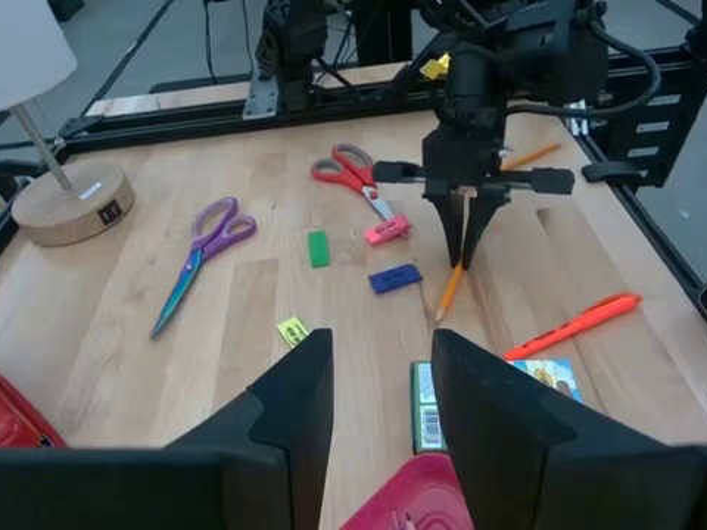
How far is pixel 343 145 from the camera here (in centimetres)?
64.2

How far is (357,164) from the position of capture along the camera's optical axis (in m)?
0.616

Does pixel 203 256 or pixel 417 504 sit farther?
pixel 203 256

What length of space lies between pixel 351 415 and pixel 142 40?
3731 millimetres

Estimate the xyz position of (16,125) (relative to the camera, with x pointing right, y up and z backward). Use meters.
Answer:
(-2.066, 0.854, -2.853)

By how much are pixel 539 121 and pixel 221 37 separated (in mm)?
3302

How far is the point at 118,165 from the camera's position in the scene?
620 mm

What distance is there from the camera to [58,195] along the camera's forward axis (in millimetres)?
581

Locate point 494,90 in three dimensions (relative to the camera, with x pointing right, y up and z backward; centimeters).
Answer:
(11.7, 14.6, -40.2)

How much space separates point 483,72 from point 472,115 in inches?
1.35

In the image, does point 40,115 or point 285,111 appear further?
point 40,115

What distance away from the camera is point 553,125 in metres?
0.642

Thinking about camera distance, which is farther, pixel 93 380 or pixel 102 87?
pixel 102 87

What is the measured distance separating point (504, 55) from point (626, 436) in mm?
375

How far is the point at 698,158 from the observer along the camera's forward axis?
6.131ft

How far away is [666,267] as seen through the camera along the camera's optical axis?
0.449 metres

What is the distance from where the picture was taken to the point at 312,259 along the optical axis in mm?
497

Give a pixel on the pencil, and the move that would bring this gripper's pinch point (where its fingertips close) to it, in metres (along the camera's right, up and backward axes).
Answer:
[449,287], offset (0.083, -0.001, -0.341)
